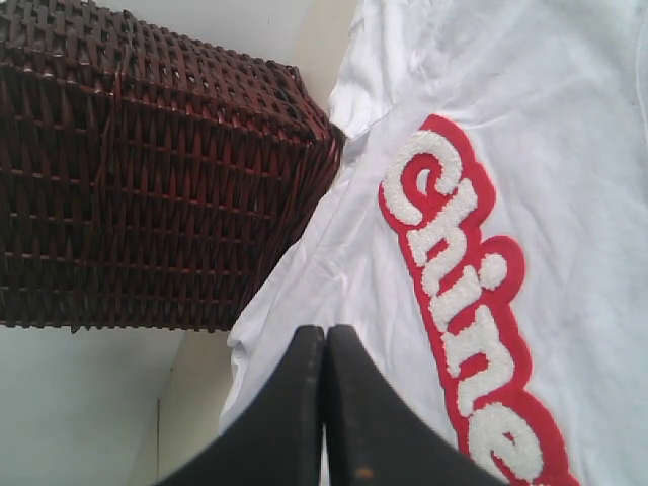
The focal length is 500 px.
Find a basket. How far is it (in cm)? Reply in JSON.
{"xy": [169, 159], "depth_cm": 43.8}
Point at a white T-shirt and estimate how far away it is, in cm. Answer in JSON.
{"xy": [482, 263], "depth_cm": 28.4}
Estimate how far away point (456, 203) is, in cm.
31.0
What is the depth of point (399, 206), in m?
0.36
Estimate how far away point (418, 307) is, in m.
0.33
